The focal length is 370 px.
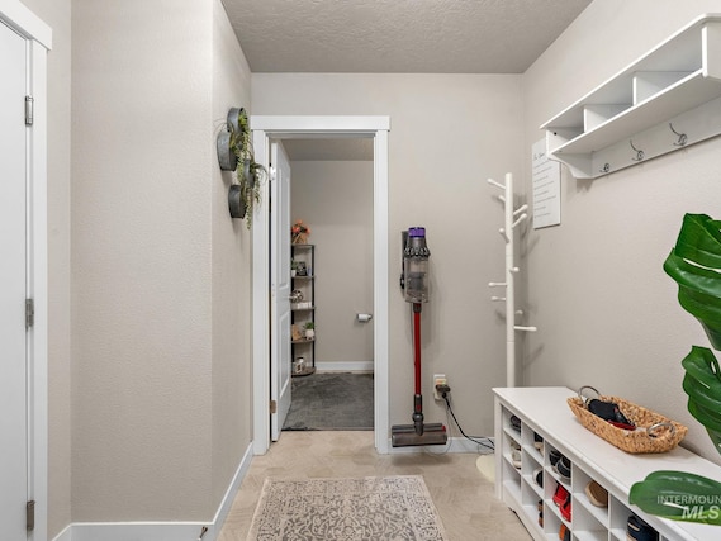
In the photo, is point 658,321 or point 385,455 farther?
point 385,455

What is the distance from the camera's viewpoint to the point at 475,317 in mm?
2485

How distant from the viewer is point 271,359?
2470mm

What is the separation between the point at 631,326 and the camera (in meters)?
1.61

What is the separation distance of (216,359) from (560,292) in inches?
72.6

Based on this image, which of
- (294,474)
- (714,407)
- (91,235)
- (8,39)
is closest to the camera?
(714,407)

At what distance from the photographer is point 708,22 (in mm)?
1014

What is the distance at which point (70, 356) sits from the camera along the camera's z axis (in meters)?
1.53

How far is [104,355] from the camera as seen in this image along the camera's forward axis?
154 cm

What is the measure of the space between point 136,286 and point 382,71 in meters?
1.96

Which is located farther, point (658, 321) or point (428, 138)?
point (428, 138)

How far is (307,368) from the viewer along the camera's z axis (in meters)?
4.34

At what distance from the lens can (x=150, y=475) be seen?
5.12 ft

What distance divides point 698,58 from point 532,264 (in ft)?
4.36

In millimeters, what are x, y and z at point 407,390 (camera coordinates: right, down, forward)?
(304, 796, 2459)

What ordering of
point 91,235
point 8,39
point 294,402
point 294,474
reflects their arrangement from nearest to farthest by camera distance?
1. point 8,39
2. point 91,235
3. point 294,474
4. point 294,402

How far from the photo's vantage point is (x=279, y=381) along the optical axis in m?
2.57

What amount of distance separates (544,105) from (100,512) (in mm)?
3089

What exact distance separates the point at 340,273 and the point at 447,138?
7.78 ft

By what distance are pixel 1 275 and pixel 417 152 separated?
7.18 feet

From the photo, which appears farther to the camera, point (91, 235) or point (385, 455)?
point (385, 455)

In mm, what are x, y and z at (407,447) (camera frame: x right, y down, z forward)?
(301, 1160, 2432)

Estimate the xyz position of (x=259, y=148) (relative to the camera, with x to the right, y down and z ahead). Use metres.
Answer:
(-0.67, -0.80, 2.39)
